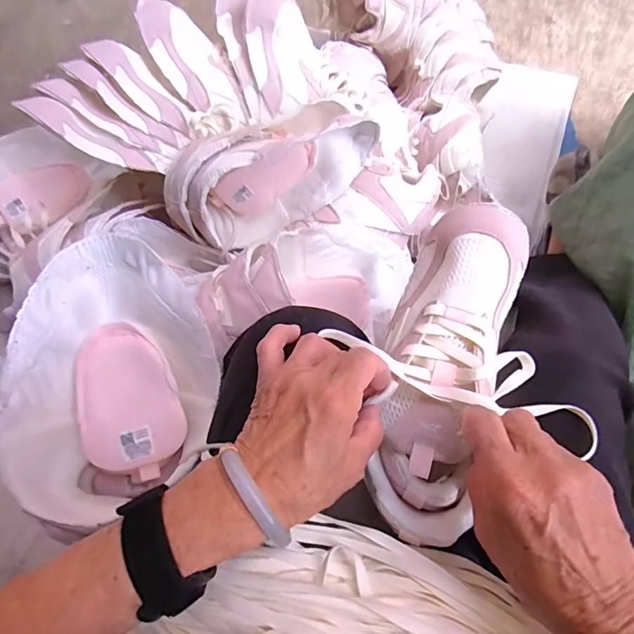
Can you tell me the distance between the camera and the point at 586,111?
84.0cm

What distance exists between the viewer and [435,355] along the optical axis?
31.6 centimetres

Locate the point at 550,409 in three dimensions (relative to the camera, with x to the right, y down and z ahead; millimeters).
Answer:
(165, 65, 315)

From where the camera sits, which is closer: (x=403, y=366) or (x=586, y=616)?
(x=586, y=616)

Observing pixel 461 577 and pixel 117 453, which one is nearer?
pixel 461 577

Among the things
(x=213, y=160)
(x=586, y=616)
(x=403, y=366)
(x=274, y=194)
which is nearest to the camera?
(x=586, y=616)

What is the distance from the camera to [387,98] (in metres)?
0.713

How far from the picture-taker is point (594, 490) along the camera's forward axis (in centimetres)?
23.0

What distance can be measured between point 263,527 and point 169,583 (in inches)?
2.04

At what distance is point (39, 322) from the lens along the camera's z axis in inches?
13.98

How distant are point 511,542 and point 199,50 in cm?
57.5

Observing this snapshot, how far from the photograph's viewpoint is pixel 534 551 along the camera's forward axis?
0.222 metres

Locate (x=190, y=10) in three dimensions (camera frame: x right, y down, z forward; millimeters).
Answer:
(-275, -664, 966)

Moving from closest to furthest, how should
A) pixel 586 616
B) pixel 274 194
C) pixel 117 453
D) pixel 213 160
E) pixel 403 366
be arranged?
pixel 586 616 → pixel 403 366 → pixel 117 453 → pixel 213 160 → pixel 274 194

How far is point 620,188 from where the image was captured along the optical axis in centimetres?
48.6

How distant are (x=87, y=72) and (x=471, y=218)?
436mm

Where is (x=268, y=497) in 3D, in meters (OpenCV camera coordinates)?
(-0.026, 0.096, 0.238)

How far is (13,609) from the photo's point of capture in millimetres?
207

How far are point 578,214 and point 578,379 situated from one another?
0.293 m

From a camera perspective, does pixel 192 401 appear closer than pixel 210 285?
Yes

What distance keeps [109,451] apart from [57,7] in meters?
1.085

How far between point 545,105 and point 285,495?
89.6cm

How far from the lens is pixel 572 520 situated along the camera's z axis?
22.2 cm
